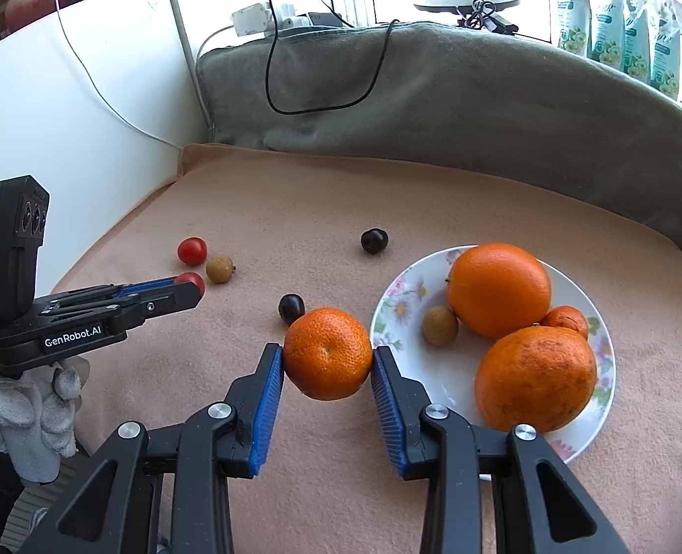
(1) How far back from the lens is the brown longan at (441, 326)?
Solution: 19 centimeters.
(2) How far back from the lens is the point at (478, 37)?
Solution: 23 centimeters.
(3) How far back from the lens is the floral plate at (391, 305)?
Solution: 21 centimeters.
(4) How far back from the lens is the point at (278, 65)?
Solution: 33 centimeters.
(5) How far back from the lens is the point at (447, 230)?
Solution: 30 centimeters.
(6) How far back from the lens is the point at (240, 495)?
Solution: 14 centimeters.
